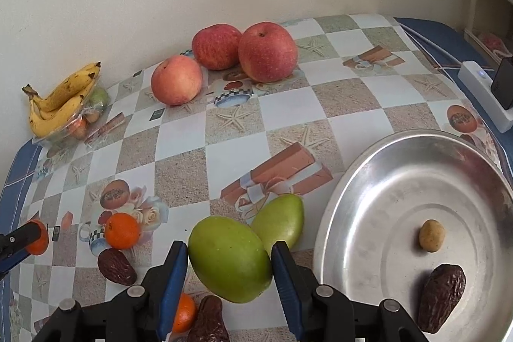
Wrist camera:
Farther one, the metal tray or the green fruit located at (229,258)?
the metal tray
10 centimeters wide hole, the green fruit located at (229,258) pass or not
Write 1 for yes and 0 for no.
1
